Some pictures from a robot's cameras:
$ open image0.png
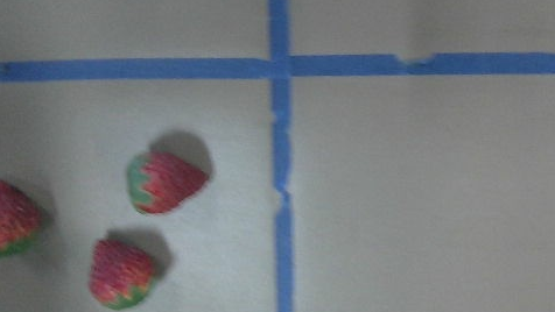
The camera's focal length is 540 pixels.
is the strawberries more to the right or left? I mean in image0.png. Left.
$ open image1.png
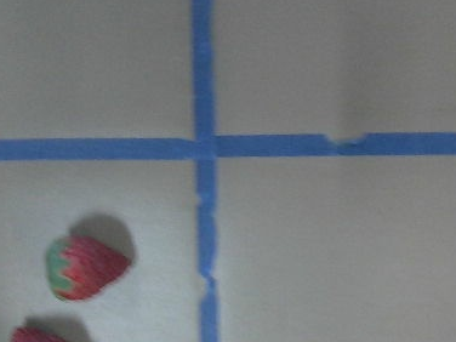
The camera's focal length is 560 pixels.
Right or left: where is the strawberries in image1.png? Left.
